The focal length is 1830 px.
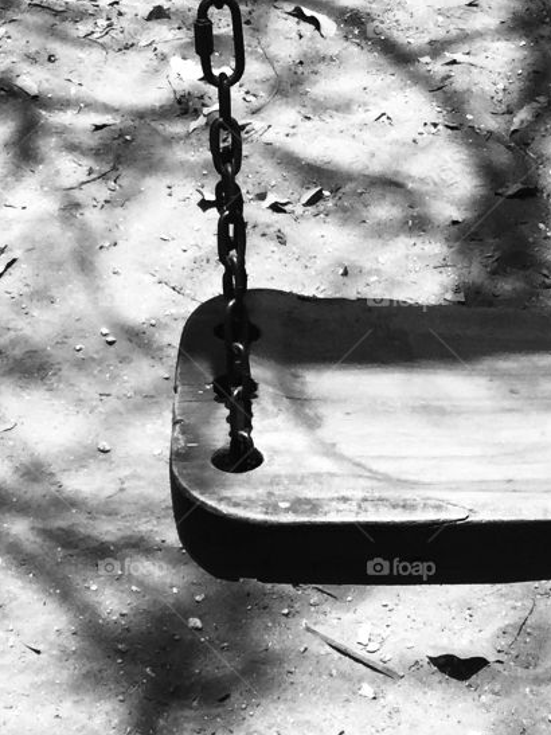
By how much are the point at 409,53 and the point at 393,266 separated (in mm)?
903

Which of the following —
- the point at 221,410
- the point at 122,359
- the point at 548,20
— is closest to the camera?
the point at 221,410

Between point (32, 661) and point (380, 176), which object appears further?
point (380, 176)

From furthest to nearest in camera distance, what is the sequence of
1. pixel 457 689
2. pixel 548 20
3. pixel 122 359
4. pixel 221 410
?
pixel 548 20 → pixel 122 359 → pixel 457 689 → pixel 221 410

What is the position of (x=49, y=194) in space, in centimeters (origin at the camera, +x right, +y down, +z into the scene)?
(-58, -44, 475)

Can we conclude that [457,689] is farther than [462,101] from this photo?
No

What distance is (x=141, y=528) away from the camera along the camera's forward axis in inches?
152

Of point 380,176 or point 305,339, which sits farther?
point 380,176

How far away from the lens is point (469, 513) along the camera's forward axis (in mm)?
2546

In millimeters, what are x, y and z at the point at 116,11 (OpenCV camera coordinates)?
(-455, -1020, 5374)

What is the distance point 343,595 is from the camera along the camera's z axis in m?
3.73

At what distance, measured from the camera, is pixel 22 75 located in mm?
5161

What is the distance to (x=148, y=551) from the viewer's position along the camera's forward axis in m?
3.83

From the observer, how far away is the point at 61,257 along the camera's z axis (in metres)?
4.54

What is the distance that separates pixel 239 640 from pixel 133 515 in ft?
1.34

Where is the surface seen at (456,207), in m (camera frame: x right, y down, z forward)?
(0.45, -0.40, 4.59)

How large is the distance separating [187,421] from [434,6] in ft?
8.76

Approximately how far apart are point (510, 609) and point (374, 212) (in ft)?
4.24

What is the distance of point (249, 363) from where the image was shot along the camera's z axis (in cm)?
303

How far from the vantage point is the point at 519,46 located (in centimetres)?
506

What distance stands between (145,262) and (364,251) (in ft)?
1.75

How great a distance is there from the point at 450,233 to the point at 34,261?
1023 millimetres

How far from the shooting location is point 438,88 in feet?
16.2
